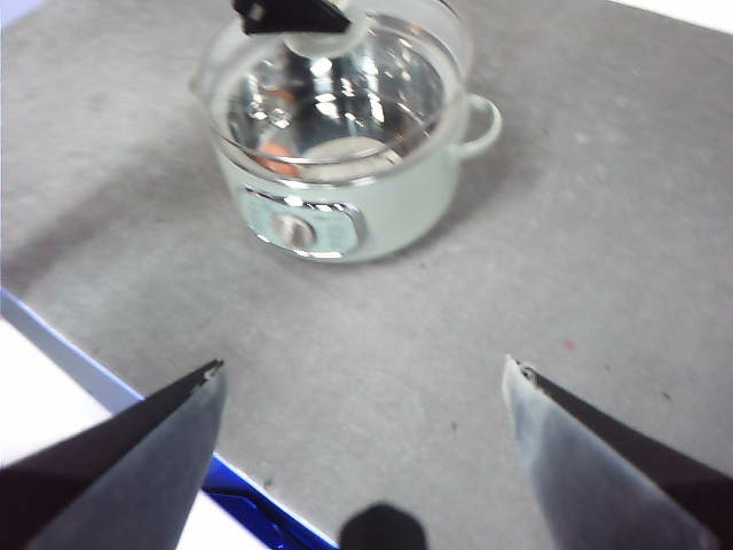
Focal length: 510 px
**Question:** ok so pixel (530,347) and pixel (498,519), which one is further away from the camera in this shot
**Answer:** Pixel (530,347).

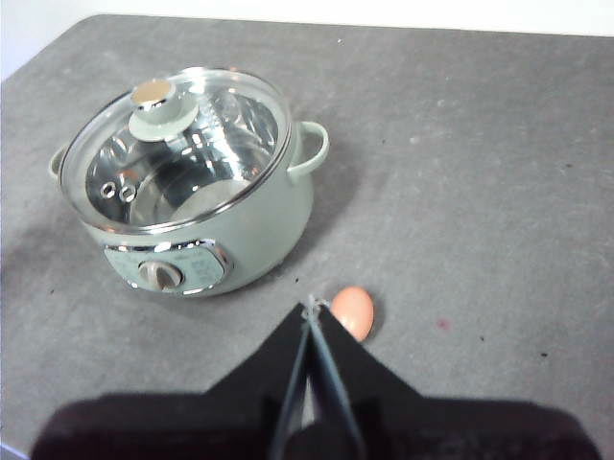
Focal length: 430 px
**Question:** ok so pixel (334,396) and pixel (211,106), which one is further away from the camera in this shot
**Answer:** Pixel (211,106).

